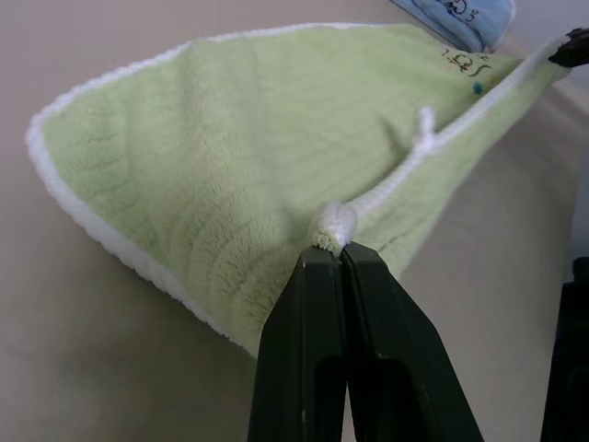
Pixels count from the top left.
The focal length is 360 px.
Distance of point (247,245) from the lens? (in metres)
It's roughly 0.106 metres from the lens.
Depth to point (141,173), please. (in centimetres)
About 13.9 centimetres.
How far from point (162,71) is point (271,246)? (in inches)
About 4.8 inches, straight-line.
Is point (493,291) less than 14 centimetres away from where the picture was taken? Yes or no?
No
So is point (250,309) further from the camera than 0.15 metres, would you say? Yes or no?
No
